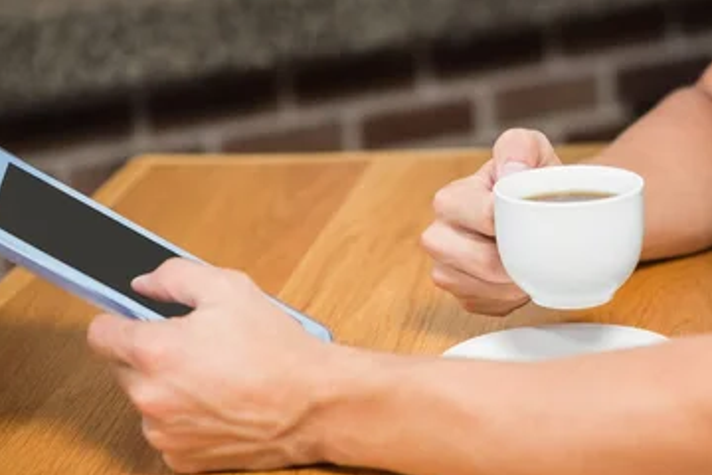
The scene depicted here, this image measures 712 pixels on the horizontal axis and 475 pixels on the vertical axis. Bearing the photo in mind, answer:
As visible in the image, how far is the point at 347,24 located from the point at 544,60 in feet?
1.35

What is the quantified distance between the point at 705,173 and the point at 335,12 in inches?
34.5

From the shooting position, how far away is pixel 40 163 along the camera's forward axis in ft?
6.40

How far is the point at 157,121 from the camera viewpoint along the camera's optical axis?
2010 millimetres

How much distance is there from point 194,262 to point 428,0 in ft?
3.67

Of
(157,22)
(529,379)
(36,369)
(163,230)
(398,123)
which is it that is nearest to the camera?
(529,379)

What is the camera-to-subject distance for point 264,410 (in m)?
0.77

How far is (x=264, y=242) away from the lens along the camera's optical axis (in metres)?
1.14

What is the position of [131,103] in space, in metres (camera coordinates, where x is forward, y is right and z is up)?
(1.98, -0.30, 0.18)

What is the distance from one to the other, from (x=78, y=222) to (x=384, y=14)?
110cm

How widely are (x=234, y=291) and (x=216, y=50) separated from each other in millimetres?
1070

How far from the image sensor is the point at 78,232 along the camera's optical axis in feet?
2.76

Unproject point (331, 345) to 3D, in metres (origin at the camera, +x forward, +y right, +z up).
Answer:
(0.79, -0.01, -0.06)

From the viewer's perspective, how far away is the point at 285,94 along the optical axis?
2.05 m

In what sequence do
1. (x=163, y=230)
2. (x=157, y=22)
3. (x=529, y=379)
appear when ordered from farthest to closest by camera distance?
(x=157, y=22) > (x=163, y=230) > (x=529, y=379)

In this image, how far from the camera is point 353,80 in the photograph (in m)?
2.07

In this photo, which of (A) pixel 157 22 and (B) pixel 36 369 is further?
(A) pixel 157 22

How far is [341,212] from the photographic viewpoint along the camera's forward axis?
3.90ft

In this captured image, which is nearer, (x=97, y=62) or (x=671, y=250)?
(x=671, y=250)

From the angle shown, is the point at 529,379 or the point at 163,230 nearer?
the point at 529,379

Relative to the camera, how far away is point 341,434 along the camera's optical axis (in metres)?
0.77

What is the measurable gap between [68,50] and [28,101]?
0.08 metres

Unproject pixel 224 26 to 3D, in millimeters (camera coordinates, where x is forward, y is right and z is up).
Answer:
(1831, -162, 260)
